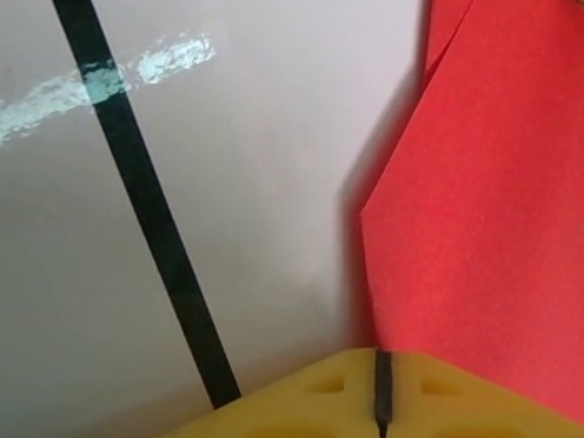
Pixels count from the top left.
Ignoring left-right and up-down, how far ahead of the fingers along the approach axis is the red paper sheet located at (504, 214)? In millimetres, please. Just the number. 35
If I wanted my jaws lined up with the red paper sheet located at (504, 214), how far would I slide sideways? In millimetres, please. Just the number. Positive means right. +23
